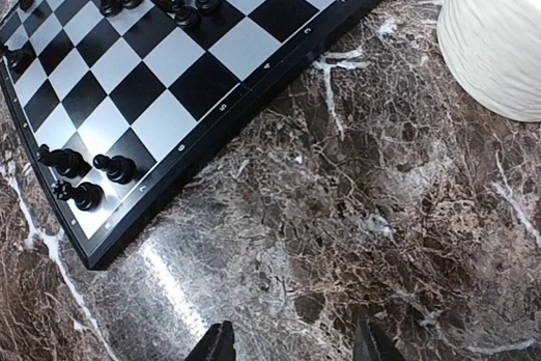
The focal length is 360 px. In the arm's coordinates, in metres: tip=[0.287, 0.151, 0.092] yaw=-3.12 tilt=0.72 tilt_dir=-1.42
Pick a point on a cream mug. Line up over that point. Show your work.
Cream mug: at (536, 19)
Going straight down, the gripper lands at: (313, 302)
Error right in the picture ≈ 0.098 m
Error up in the picture ≈ 0.108 m
Picture right, in the arm's axes = (cos(yaw), sin(yaw)) = (cos(-3.12), sin(-3.12)) = (-1.000, -0.022)
Picture up, in the arm's axes = (-sin(yaw), cos(yaw)) = (0.022, -1.000)
Move = error right × picture right + error up × picture up = 0.098 × (-1.000, -0.022) + 0.108 × (0.022, -1.000) = (-0.096, -0.110) m
Goal = tip + move = (0.287, 0.151) + (-0.096, -0.110) = (0.191, 0.041) m
Distance to move = √((-0.096)² + (-0.110)²) = 0.146 m
Already lined up (within 0.02 m)? 0.146 ≥ 0.02, so no
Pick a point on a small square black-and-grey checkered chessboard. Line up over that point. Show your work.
Small square black-and-grey checkered chessboard: at (129, 85)
Going straight down, the gripper lands at: (313, 302)
Error right in the picture ≈ -0.111 m
Error up in the picture ≈ 0.123 m
Picture right, in the arm's axes = (cos(yaw), sin(yaw)) = (cos(-3.12), sin(-3.12)) = (-1.000, -0.022)
Picture up, in the arm's axes = (-sin(yaw), cos(yaw)) = (0.022, -1.000)
Move = error right × picture right + error up × picture up = -0.111 × (-1.000, -0.022) + 0.123 × (0.022, -1.000) = (0.114, -0.121) m
Goal = tip + move = (0.287, 0.151) + (0.114, -0.121) = (0.401, 0.030) m
Distance to move = √(0.114² + (-0.121)²) = 0.166 m
Already lined up (within 0.02 m)? 0.166 ≥ 0.02, so no
